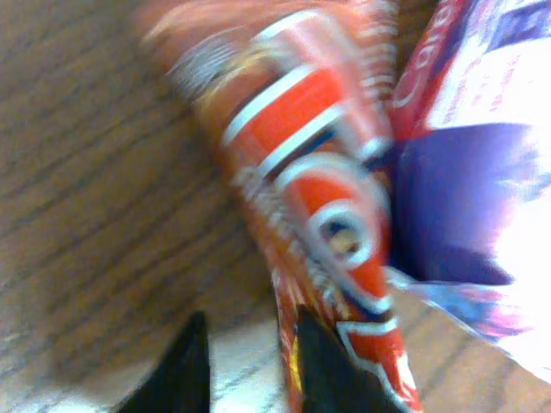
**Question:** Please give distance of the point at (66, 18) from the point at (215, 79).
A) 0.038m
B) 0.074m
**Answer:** A

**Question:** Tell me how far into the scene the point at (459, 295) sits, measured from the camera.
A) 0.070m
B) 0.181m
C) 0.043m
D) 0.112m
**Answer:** A

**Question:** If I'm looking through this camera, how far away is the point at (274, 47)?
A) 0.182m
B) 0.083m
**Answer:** B

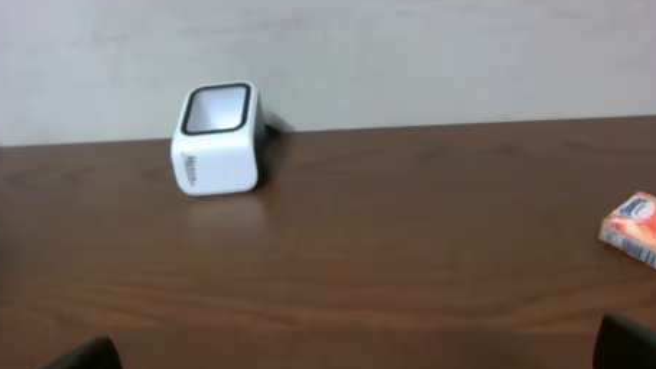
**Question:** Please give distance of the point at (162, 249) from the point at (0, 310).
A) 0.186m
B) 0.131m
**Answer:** B

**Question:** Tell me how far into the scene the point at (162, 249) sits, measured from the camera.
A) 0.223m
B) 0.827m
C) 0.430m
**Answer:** C

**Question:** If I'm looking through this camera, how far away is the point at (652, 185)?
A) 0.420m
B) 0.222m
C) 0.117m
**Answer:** A

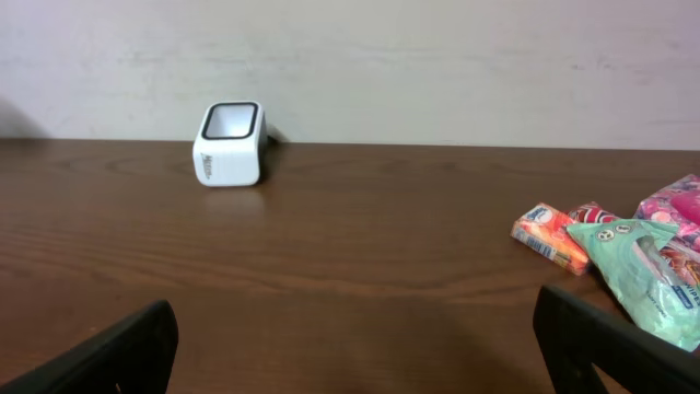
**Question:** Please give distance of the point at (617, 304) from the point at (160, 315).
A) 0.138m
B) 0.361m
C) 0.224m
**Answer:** B

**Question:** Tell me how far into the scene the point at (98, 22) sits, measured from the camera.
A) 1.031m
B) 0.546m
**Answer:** B

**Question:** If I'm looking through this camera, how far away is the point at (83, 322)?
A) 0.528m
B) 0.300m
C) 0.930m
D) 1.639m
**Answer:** B

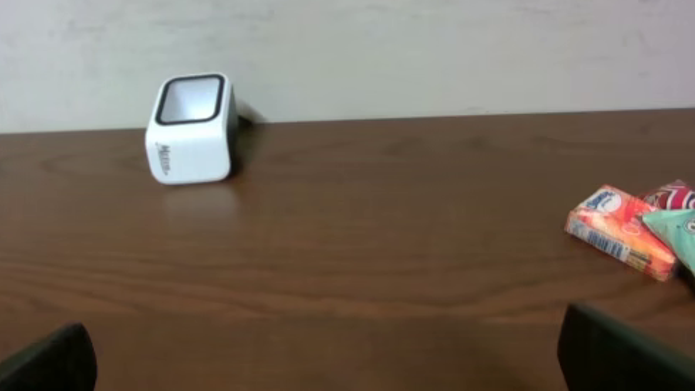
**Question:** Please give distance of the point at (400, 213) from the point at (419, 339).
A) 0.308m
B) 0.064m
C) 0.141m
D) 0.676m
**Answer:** C

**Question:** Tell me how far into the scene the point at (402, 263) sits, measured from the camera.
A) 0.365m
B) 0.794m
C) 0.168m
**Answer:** A

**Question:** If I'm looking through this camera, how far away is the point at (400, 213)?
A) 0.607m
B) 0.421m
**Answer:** B

